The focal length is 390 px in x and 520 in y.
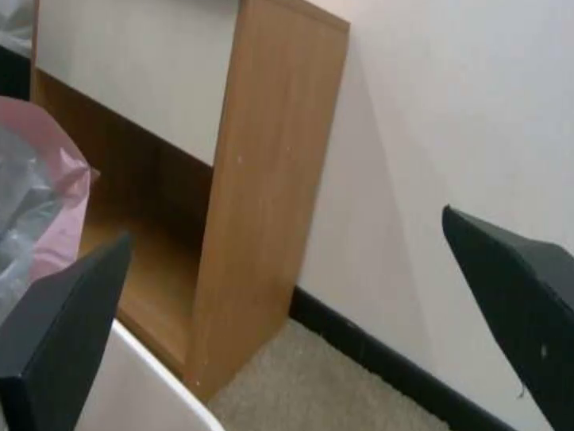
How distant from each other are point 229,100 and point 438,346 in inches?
19.47

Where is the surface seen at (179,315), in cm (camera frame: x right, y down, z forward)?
(-16.6, 11.5, 58.7)

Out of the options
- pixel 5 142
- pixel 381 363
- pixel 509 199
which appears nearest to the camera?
pixel 5 142

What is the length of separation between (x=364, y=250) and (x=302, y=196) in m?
0.142

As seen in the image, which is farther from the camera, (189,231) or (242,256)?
(189,231)

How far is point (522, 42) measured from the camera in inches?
22.49

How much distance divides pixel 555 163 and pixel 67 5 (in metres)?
0.717

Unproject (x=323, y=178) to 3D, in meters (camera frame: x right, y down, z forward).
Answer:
(0.068, -0.053, 0.739)

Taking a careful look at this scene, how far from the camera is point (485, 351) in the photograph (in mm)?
655

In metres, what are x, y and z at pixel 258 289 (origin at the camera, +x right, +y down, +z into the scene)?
(-0.047, 0.089, 0.629)

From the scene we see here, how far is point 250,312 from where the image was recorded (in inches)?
24.66

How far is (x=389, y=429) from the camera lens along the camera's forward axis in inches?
25.66

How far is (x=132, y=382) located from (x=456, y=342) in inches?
23.73

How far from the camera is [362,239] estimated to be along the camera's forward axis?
28.45 inches

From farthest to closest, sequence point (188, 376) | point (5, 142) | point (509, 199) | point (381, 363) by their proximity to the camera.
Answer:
point (381, 363) > point (509, 199) > point (188, 376) > point (5, 142)

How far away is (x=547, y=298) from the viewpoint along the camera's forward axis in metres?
0.087

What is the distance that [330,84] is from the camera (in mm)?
657

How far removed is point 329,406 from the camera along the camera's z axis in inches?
25.67

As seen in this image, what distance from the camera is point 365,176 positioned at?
0.703 meters

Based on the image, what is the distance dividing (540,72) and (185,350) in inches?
22.97

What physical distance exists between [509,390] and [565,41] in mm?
401

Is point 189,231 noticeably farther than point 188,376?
Yes

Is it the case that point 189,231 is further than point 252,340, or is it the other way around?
point 189,231
